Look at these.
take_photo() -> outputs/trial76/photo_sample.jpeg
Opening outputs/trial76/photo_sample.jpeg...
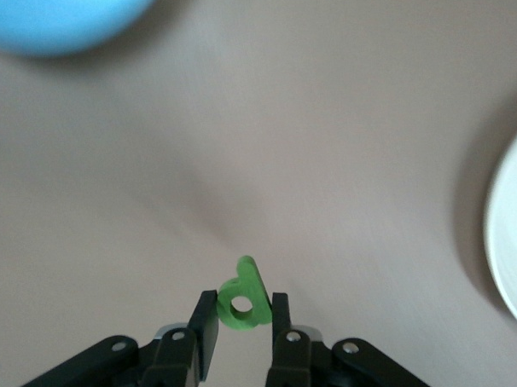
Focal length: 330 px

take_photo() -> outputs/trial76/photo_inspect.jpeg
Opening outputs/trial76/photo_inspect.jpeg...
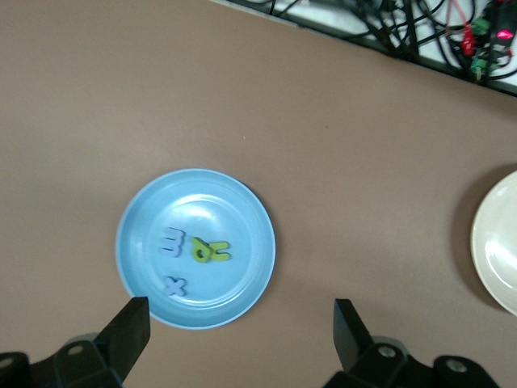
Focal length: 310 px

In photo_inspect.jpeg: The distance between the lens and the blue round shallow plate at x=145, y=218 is 40 cm.
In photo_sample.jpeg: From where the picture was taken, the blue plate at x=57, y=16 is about 22 cm away.
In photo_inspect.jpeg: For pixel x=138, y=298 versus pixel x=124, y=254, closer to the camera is pixel x=138, y=298.
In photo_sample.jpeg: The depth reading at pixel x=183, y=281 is 25 cm.
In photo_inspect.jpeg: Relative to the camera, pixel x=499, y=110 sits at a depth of 41 cm.
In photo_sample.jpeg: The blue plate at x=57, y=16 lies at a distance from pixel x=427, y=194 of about 28 cm.
